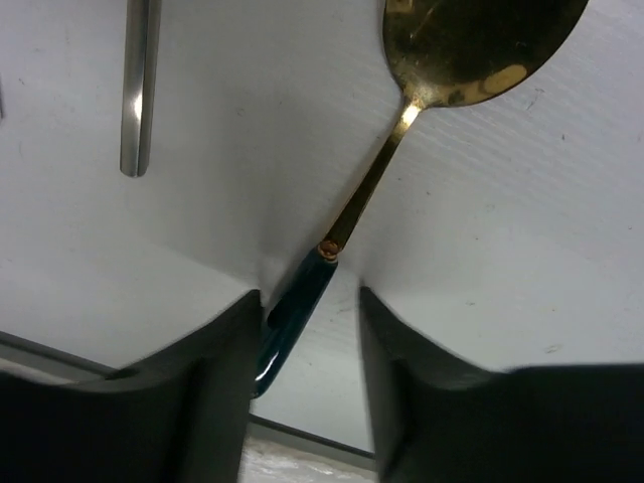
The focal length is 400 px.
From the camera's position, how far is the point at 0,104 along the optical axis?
12.1cm

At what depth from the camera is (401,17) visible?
0.09 meters

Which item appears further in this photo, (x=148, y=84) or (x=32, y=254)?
(x=32, y=254)

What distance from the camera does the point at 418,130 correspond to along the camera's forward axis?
0.11m

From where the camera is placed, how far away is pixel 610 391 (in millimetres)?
32

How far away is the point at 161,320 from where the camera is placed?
0.18 meters

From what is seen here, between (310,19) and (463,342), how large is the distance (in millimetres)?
130

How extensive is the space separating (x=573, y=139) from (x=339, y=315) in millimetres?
99

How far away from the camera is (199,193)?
13.3 centimetres

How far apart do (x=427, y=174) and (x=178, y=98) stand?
0.08m

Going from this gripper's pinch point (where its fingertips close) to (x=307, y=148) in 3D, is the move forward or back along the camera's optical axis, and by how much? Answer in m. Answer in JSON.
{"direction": "back", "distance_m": 0.030}

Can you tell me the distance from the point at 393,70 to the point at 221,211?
0.07 metres

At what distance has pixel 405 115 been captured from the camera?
107 millimetres

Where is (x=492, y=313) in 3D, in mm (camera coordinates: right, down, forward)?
(64, 26, 151)

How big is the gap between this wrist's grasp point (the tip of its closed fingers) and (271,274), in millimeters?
17

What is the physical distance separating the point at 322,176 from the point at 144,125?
0.06m

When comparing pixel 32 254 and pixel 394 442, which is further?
pixel 32 254

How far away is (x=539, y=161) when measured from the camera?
11.3 centimetres

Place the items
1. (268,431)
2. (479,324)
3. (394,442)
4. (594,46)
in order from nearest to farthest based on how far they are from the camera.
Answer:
(394,442) < (594,46) < (479,324) < (268,431)

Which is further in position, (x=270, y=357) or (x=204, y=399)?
(x=270, y=357)

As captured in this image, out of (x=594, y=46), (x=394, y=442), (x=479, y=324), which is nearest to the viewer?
(x=394, y=442)

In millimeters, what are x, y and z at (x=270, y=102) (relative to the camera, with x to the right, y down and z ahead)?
(-15, -40, 112)

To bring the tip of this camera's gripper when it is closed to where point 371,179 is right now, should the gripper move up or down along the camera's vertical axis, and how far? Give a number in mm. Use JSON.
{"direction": "up", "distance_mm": 39}

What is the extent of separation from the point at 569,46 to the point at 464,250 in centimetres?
6.4

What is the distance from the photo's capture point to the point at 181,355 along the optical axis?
0.277 ft

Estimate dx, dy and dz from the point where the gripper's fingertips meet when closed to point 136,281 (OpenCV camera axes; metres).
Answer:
(-0.072, -0.004, 0.013)

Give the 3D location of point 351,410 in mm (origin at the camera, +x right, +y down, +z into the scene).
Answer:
(14, 84, 202)
